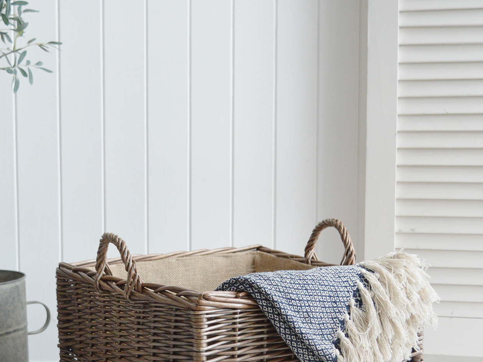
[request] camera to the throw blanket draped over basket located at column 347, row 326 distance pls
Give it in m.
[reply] 1.82 metres
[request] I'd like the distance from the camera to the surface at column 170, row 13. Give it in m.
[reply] 2.52 metres
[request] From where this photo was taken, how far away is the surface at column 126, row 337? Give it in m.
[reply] 1.87 metres
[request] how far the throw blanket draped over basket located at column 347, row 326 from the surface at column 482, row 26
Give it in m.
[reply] 0.92 metres
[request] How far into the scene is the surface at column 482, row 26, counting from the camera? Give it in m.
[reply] 2.38 metres
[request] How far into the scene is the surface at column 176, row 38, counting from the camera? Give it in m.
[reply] 2.52 metres
